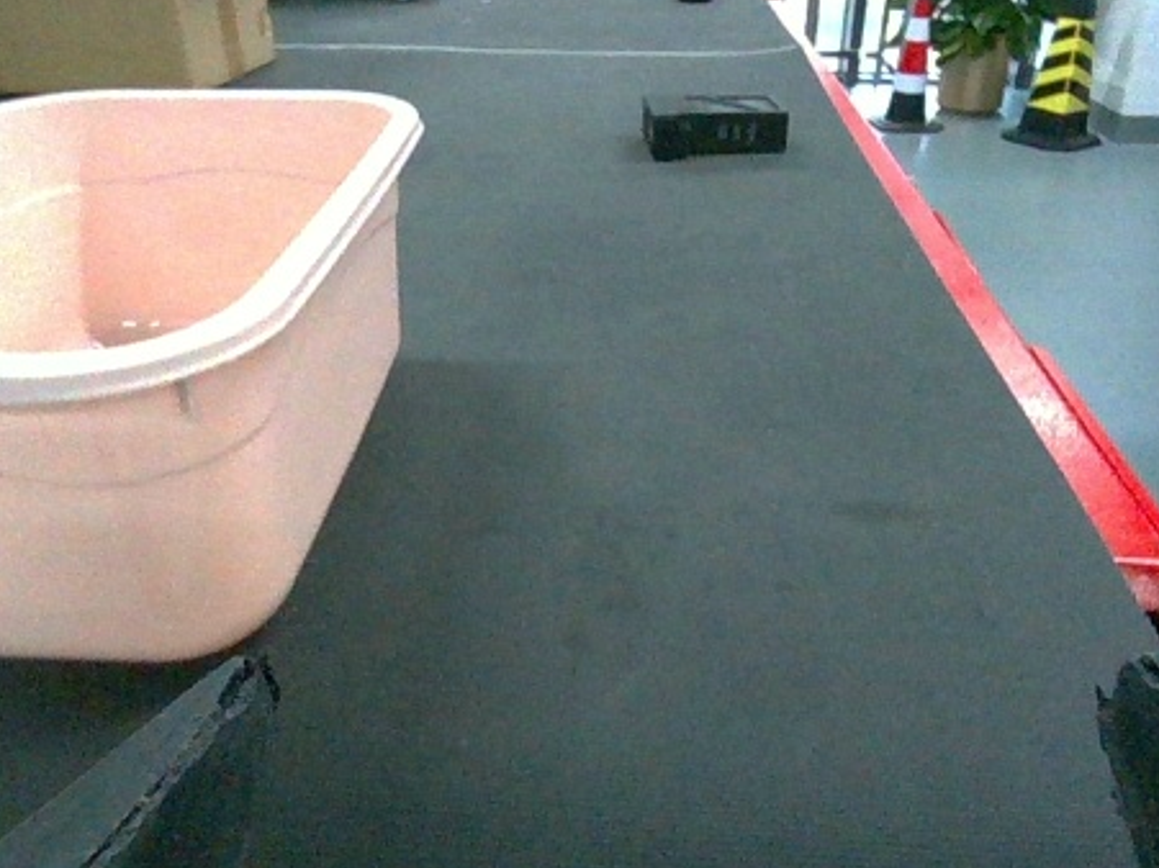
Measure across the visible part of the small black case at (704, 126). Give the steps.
Actual size ≈ 14.6 cm
Edges: (642, 131), (788, 120)
Size in the image = √((788 - 642)² + (131 - 120)²) = 146 px
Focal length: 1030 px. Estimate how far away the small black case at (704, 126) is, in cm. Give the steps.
Depth = focal length · actual size / size in the image = 1030 · 14.6 / 146 = 103.0 cm
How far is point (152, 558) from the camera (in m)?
0.347
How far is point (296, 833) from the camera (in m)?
0.333
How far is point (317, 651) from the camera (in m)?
0.393
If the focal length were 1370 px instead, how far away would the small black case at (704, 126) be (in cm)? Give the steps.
Depth = focal length · actual size / size in the image = 1370 · 14.6 / 146 = 137.0 cm
